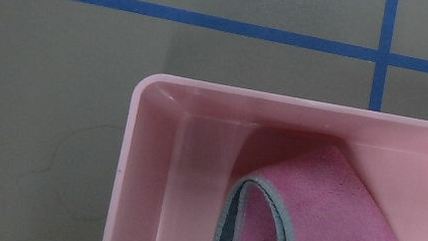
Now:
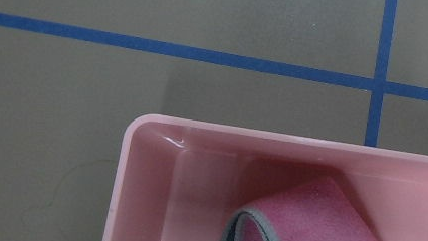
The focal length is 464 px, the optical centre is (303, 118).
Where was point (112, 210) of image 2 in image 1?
[119, 171]
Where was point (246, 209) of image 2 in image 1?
[252, 177]
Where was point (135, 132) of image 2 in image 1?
[143, 91]
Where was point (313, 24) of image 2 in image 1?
out of view
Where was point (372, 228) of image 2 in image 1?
[374, 198]
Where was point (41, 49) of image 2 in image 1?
[37, 10]
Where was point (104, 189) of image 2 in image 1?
[104, 155]
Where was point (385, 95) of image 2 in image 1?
[389, 67]
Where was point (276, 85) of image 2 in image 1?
[280, 54]
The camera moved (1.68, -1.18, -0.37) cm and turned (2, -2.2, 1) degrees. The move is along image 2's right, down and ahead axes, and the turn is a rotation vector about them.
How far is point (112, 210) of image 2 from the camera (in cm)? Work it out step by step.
Same point in image 1: (119, 171)
Lens distortion: small
Without the rotation = (119, 171) rotated by (-2, 2.2, -1) degrees = (140, 190)
Shift in x = 140 - 112 = 28 px
Pixels from centre = 140 - 303 = -163 px
Depth = (focal length * move right - pixels from centre * move ahead) / shift = (464 * 1.68 - (-163) * (-0.37)) / 28 = (779.52 - 60.31) / 28 = 719.21 / 28 = 25.7 cm
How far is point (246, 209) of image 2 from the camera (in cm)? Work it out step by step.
Same point in image 1: (252, 177)
Lens distortion: small
Without the rotation = (252, 177) rotated by (-2, 2.2, -1) degrees = (271, 194)
Shift in x = 271 - 246 = 25 px
Pixels from centre = 271 - 303 = -32 px
Depth = (focal length * move right - pixels from centre * move ahead) / shift = (464 * 1.68 - (-32) * (-0.37)) / 25 = (779.52 - 11.84) / 25 = 767.68 / 25 = 30.7 cm
